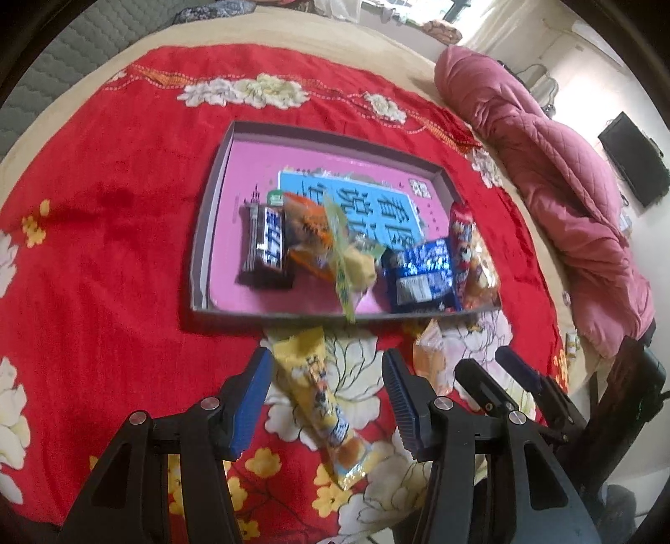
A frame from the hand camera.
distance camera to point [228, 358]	166 millimetres.
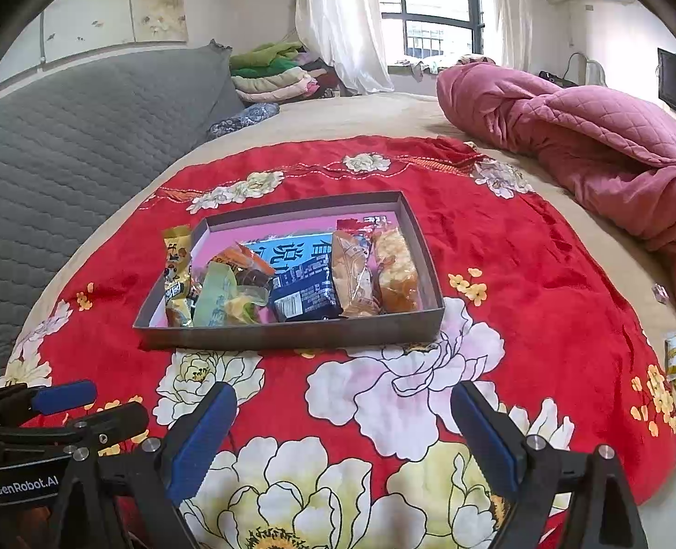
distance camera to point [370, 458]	152 millimetres.
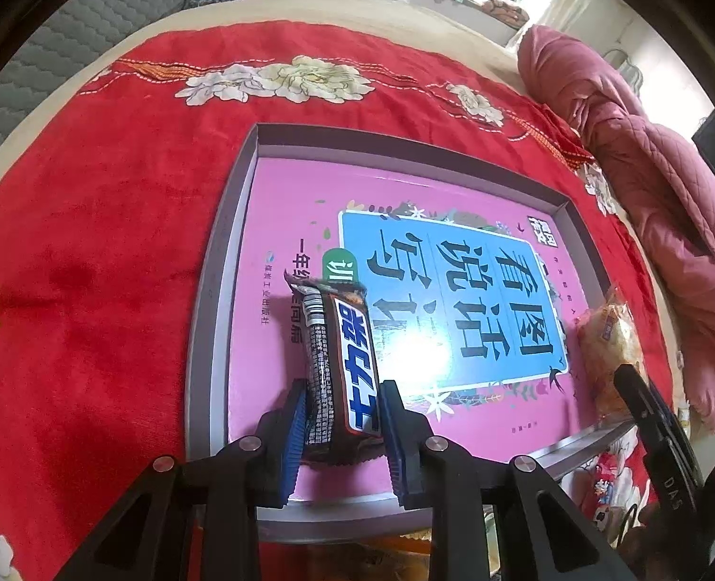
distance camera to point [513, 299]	185 millimetres.
